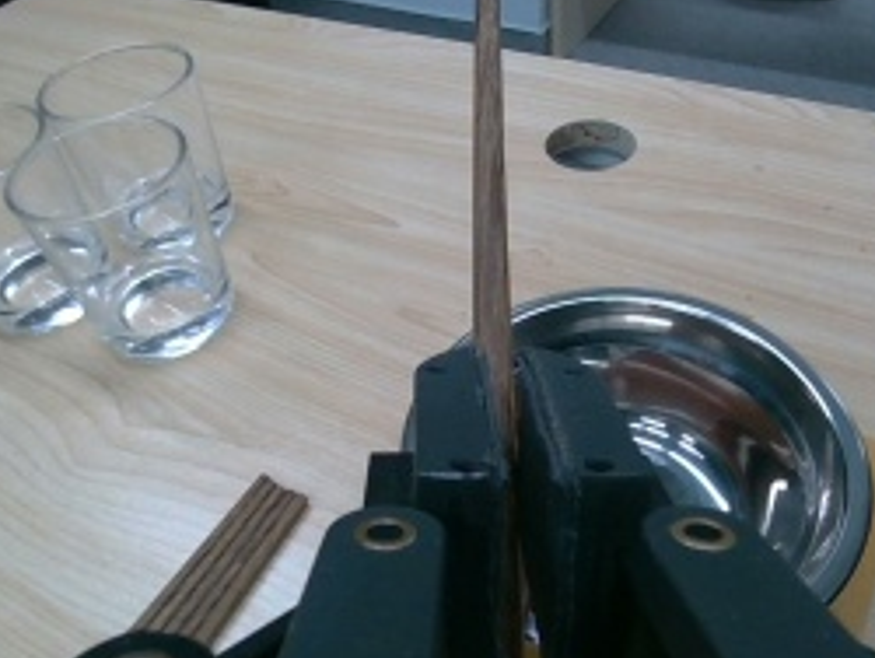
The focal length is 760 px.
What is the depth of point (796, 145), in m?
0.401
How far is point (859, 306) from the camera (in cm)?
32.2
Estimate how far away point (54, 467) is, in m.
0.310
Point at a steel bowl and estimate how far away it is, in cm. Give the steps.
Pixel: (743, 428)
Edge pixels: (597, 291), (860, 548)
Span in pixels = sqrt((860 - 597)**2 + (548 - 291)**2) = 368 px
Real span ~ 11.6 cm
Distance from the camera = focal length * real span / span in pixels = 760 * 11.6 / 368 = 24.0 cm
